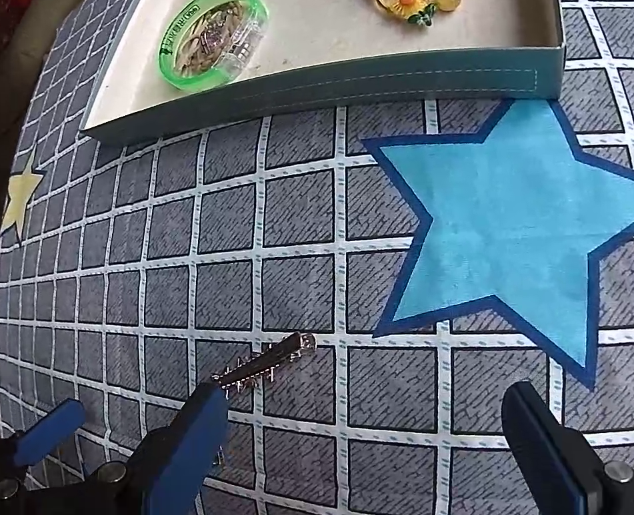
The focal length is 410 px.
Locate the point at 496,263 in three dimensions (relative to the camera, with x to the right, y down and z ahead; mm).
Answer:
(67, 2, 144)

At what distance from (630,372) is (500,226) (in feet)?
0.250

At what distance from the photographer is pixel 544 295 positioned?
0.133 metres

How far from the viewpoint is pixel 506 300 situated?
0.140 m

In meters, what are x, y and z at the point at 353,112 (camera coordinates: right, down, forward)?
(0.016, -0.069, 0.185)

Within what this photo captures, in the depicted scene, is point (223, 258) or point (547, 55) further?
point (223, 258)

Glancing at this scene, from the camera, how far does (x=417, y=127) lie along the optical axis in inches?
6.62

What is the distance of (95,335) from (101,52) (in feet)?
0.930

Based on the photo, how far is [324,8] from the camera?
0.665ft

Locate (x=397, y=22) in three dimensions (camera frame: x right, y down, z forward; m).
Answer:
(0.037, -0.119, 0.180)

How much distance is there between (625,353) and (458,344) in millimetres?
66

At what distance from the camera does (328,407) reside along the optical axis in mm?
165

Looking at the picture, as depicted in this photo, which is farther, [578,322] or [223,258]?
[223,258]

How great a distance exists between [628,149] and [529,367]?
97mm

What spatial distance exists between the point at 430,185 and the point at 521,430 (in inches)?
4.10

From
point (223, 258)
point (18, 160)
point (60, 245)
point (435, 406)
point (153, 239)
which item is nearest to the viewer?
point (435, 406)

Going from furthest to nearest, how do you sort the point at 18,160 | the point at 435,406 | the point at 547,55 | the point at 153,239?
the point at 18,160 → the point at 153,239 → the point at 435,406 → the point at 547,55

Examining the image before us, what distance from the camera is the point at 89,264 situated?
0.870ft

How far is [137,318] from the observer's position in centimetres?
22.9

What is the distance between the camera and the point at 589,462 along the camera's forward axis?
0.064 metres

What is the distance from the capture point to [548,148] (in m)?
0.141

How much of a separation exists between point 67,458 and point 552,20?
1.366ft
